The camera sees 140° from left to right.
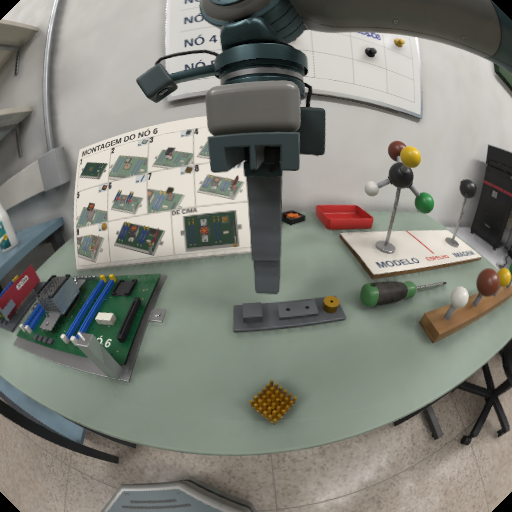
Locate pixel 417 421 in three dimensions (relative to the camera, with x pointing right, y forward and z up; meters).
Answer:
(0.780, 0.565, -0.799)

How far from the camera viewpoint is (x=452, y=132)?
42.5cm

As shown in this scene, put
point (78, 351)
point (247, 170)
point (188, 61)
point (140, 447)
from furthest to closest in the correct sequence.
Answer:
point (140, 447) > point (188, 61) > point (78, 351) > point (247, 170)

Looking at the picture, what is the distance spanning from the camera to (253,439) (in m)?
0.135

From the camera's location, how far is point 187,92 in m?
0.378

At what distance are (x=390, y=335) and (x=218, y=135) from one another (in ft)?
0.915

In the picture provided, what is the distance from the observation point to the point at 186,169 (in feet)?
1.230

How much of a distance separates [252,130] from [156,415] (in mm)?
247

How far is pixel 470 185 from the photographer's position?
27.8 centimetres

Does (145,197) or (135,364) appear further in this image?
(145,197)

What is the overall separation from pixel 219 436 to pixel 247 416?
1.31 inches

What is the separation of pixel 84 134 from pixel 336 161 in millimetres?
736

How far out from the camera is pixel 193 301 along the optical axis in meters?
0.291

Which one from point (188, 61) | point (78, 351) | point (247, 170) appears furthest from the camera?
point (188, 61)

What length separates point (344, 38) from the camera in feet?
0.976

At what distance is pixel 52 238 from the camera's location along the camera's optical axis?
1.590 feet

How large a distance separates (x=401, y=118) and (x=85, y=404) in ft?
2.976

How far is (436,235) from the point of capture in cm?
41.4

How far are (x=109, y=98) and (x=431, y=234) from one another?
37.03 inches

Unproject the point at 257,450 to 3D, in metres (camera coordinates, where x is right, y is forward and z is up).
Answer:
(0.001, 0.126, -0.168)

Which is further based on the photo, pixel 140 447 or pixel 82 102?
pixel 140 447

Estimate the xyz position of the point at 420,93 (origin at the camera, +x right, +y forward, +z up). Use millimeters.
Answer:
(508, 362, 502)
